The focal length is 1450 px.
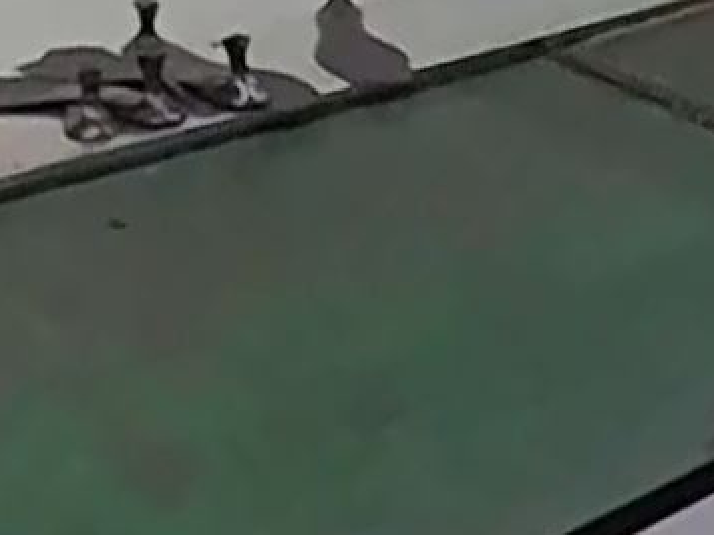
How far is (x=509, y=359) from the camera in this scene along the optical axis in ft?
2.986

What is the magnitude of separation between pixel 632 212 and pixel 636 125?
16.4 centimetres

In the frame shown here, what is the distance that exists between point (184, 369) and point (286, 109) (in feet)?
1.223

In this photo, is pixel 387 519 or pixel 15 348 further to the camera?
pixel 15 348

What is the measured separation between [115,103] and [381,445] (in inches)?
18.10

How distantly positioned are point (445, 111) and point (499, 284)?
289 millimetres

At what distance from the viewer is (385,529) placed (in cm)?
74.6

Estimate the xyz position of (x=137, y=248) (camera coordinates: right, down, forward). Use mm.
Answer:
(-156, -13, 1030)

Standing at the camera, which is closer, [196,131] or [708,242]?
[708,242]

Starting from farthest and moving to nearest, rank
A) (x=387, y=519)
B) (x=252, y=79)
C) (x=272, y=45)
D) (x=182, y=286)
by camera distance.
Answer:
1. (x=272, y=45)
2. (x=252, y=79)
3. (x=182, y=286)
4. (x=387, y=519)

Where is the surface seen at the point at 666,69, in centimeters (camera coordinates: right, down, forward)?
(27.1, -17.3, 127.2)

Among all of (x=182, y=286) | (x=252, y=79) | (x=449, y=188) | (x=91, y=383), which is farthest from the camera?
(x=252, y=79)

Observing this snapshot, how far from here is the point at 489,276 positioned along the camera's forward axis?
98.4cm

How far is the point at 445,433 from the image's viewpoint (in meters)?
0.846

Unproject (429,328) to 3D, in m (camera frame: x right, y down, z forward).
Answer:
(0.047, 0.040, 0.933)

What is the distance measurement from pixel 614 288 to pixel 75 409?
1.175 feet

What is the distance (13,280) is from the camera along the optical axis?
974 millimetres

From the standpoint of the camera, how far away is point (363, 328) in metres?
0.942

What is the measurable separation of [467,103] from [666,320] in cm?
37.5

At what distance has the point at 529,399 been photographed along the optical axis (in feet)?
2.876

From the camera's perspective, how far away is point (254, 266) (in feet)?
3.353

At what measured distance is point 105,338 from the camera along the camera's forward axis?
0.926 m

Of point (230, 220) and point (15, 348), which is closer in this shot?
point (15, 348)
